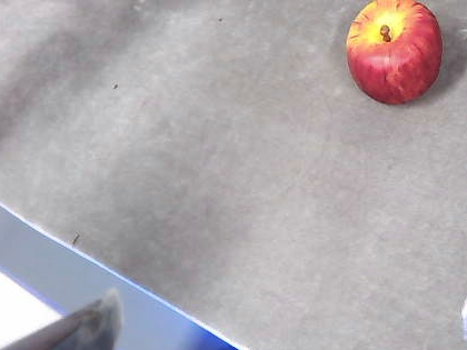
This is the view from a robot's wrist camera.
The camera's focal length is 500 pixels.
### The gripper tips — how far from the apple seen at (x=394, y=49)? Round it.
26 cm

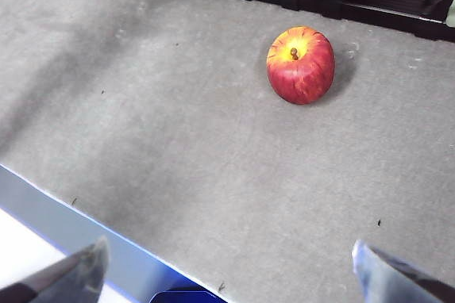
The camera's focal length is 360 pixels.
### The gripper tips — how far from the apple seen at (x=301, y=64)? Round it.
26 cm

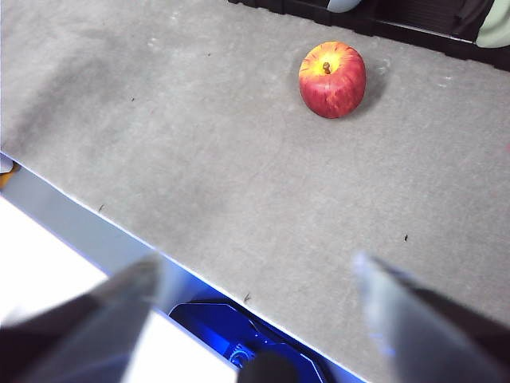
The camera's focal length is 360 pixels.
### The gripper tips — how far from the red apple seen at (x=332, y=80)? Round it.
27 cm

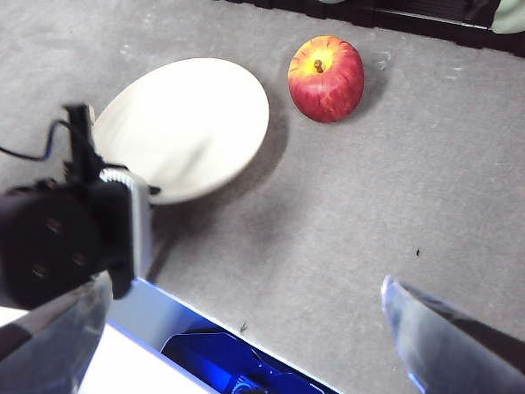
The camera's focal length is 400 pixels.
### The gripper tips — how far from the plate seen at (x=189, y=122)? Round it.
35 cm

